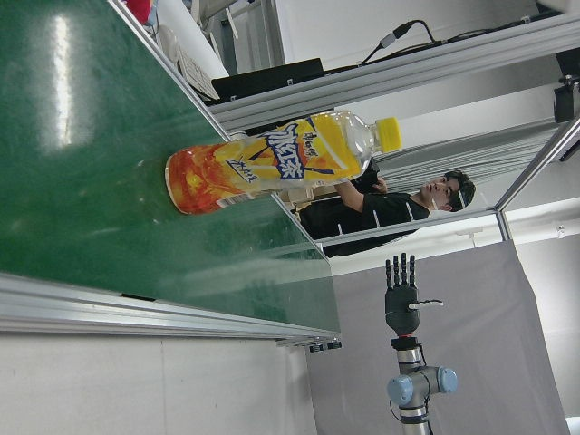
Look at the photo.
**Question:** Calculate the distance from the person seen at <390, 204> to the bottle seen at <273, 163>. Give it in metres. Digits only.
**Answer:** 1.79

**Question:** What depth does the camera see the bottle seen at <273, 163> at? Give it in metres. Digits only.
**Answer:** 0.38

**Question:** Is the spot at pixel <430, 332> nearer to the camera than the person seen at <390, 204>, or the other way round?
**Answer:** spot at pixel <430, 332>

